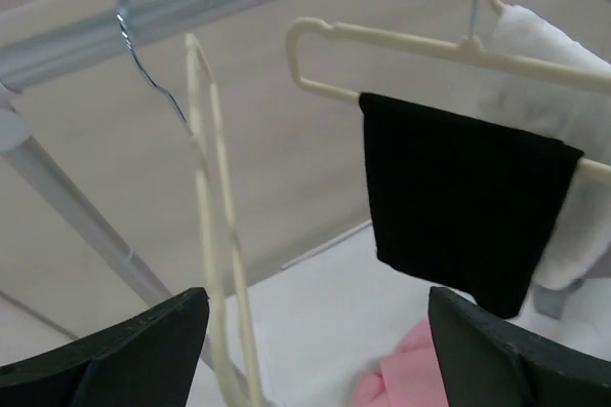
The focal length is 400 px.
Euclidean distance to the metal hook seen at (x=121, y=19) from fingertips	17.2 centimetres
